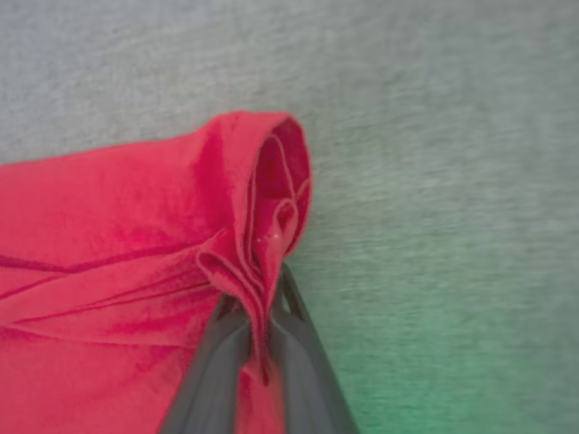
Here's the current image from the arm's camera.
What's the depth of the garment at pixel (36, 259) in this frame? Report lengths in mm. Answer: 109 millimetres
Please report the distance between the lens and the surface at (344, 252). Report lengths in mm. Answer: 104 millimetres
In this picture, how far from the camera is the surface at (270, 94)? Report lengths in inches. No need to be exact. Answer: 4 inches
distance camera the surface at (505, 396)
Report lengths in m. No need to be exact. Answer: 0.09 metres
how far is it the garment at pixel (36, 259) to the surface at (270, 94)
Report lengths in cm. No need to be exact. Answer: 11 centimetres
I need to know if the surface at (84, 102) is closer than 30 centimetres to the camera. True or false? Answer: True
